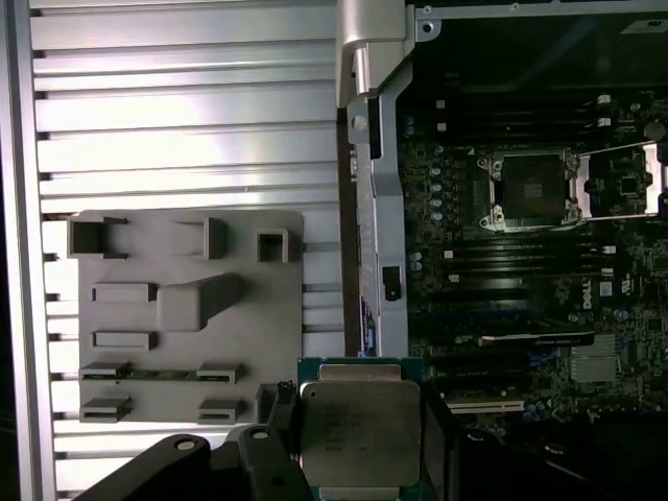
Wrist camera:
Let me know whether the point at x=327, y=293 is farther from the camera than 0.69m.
no

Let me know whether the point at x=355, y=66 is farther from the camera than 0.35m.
no

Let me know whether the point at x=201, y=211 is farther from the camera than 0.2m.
yes

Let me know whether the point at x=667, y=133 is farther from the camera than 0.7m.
no

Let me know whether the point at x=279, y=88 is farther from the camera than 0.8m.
no

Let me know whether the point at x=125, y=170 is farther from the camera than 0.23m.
yes

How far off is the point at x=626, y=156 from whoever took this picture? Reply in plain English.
Roughly 0.383m.

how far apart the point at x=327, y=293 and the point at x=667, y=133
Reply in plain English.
0.351m

